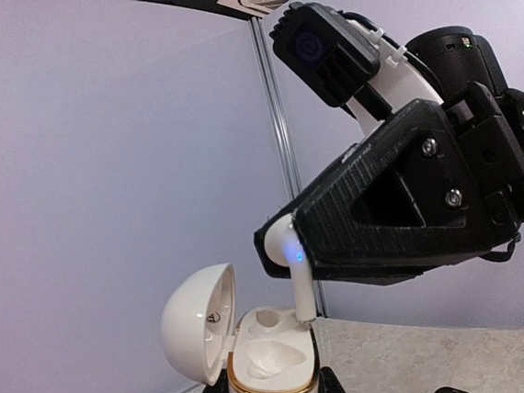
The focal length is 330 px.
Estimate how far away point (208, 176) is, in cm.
75.6
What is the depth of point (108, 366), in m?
0.542
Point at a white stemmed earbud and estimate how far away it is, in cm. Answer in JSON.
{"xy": [283, 248], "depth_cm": 8.8}
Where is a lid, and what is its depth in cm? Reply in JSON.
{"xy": [198, 314], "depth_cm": 6.9}
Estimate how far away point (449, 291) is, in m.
0.681
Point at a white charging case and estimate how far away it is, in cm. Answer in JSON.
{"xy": [269, 353], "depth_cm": 7.4}
